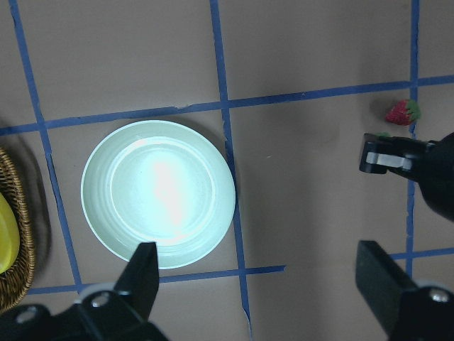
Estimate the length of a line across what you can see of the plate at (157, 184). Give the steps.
Real size ≈ 19.7 cm
Opposite edges: (82, 175), (233, 211)
Size in pixels = sqrt((233 - 82)^2 + (211 - 175)^2) = 155 px
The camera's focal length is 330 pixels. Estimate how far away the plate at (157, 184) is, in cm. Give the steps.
Distance from the camera = focal length * real size / size in pixels = 330 * 19.7 / 155 = 41.9 cm
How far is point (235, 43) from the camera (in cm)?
40.5
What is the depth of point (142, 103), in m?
0.421
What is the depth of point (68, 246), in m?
0.467
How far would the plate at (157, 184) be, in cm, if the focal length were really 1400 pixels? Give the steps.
Distance from the camera = focal length * real size / size in pixels = 1400 * 19.7 / 155 = 177.9 cm
